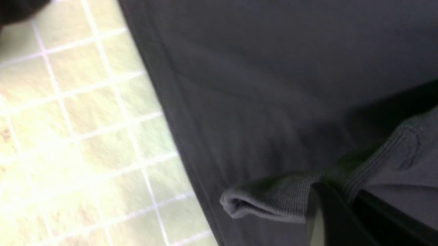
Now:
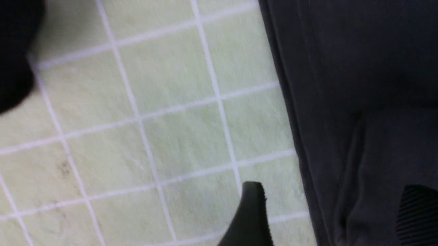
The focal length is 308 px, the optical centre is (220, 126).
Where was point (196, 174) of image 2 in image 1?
[99, 132]
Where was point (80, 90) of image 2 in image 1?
[20, 80]
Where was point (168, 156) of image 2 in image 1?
[80, 121]
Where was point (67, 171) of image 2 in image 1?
[7, 136]
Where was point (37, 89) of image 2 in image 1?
out of view
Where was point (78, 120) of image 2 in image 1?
[18, 100]
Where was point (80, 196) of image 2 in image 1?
[17, 153]
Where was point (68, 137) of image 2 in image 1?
[10, 112]
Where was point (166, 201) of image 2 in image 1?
[79, 152]
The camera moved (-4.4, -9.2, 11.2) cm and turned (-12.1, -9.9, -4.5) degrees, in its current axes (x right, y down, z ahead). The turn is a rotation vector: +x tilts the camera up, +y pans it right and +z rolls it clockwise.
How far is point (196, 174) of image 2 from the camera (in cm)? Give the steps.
Same point in image 1: (99, 132)
Lens distortion: small
Without the rotation = (99, 132) rotated by (12.1, 9.9, 4.5) degrees = (158, 60)
Disparity in y = 60 - 174 = -114 px
Pixels from centre = 60 - 126 = -66 px
Depth = (focal length · move down - pixels from centre · move ahead) / disparity = (308 · (-9.2) - (-66) · 11.2) / (-114) = (-2833.6 - (-739.2)) / (-114) = -2094.4 / (-114) = 18.4 cm
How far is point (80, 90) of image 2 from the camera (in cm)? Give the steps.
Same point in image 1: (20, 80)
Lens distortion: small
Without the rotation = (20, 80) rotated by (12.1, 9.9, 4.5) degrees = (86, 4)
Disparity in y = 4 - 90 = -86 px
Pixels from centre = 4 - 126 = -122 px
Depth = (focal length · move down - pixels from centre · move ahead) / disparity = (308 · (-9.2) - (-122) · 11.2) / (-86) = (-2833.6 - (-1366.4)) / (-86) = -1467.2 / (-86) = 17.1 cm
